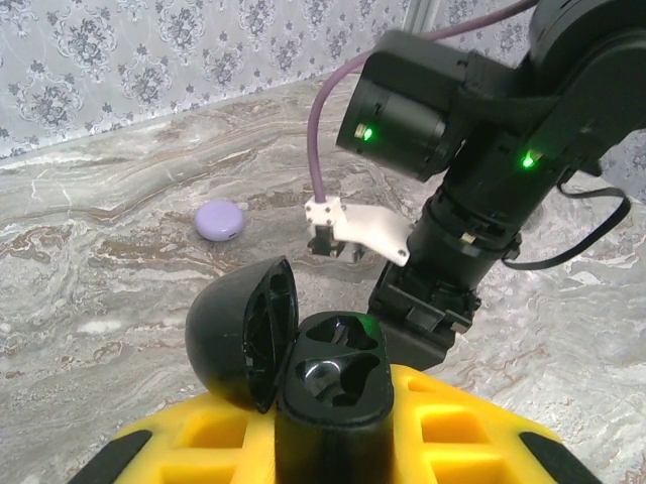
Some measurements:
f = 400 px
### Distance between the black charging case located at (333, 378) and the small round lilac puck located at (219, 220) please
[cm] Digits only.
34.9

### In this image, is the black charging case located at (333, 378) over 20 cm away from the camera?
no

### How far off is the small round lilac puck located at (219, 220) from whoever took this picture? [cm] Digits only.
40.3

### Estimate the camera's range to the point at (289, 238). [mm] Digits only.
427

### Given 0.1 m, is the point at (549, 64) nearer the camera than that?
no

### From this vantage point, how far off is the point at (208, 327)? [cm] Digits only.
6.7

